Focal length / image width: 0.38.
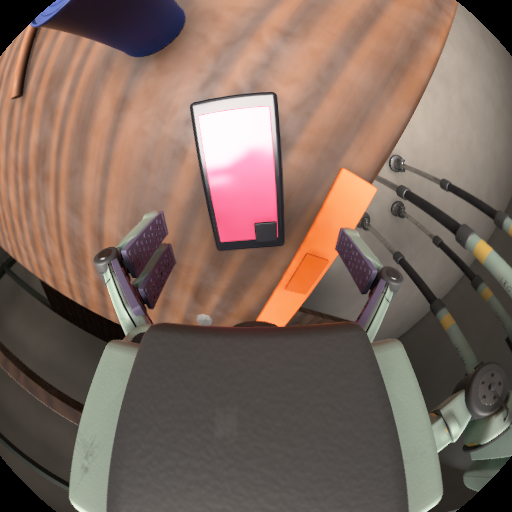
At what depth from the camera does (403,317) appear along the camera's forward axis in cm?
158.8

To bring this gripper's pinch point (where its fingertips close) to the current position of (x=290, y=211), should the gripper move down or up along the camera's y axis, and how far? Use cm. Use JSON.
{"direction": "up", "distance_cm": 3.2}

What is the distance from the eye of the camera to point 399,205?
878mm

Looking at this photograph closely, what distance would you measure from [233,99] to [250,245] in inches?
5.67

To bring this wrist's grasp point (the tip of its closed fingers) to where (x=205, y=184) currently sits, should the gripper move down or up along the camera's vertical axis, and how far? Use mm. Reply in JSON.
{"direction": "up", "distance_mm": 53}

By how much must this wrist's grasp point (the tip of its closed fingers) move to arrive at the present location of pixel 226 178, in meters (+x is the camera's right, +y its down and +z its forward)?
(-0.025, -0.056, 0.031)

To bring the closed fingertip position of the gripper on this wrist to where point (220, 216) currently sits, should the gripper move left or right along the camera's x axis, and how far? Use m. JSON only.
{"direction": "left", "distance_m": 0.033}

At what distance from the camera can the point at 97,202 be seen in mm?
177

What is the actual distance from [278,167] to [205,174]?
0.065m

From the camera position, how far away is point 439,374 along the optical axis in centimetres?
112.2

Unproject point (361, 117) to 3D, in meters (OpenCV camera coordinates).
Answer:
(0.100, -0.131, 0.133)

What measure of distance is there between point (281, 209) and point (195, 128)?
110 mm

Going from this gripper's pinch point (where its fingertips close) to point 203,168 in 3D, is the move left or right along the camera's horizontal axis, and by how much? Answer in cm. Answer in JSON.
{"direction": "left", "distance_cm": 4.5}

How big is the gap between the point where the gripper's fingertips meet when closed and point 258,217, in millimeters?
59

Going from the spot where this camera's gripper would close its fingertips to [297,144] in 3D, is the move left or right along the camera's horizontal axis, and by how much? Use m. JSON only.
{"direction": "right", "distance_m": 0.039}

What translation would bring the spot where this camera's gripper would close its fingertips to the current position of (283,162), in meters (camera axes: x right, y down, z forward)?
(0.027, -0.073, 0.033)

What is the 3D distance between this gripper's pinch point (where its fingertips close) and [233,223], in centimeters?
6.4

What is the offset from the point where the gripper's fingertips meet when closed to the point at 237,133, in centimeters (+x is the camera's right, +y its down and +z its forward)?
(-1.4, -8.9, 0.8)

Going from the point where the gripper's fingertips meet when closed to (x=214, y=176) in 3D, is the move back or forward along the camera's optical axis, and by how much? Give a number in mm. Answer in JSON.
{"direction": "forward", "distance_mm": 30}

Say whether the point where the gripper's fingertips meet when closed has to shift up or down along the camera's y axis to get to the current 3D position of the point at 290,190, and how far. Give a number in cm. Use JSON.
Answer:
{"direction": "up", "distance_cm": 5.1}
